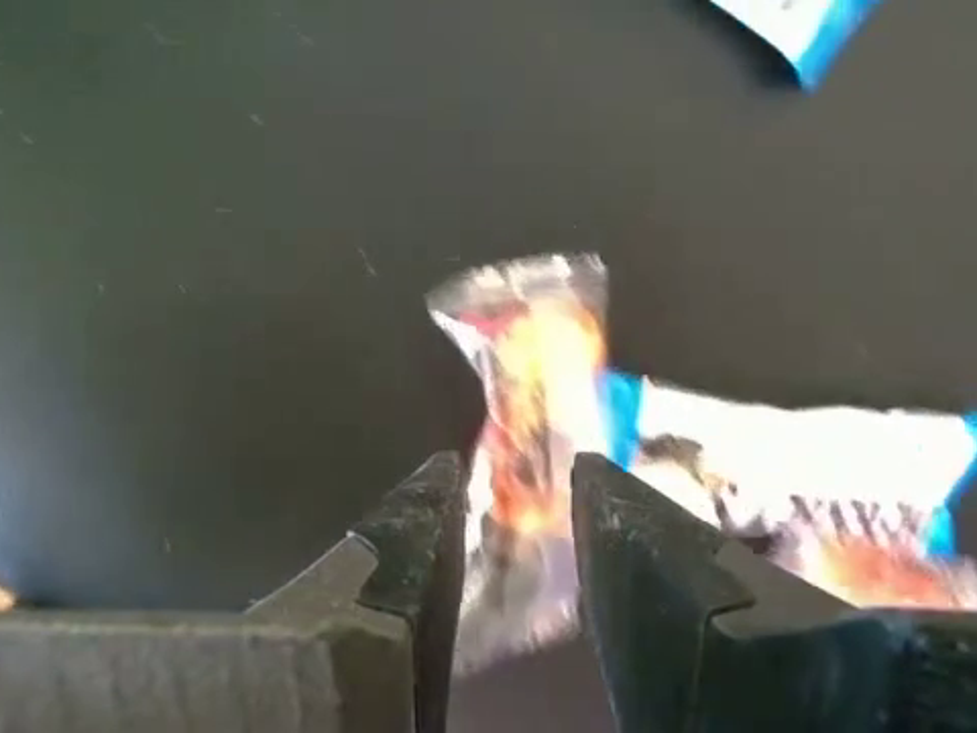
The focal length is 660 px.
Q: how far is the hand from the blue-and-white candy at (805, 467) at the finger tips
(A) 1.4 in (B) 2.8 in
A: (B) 2.8 in
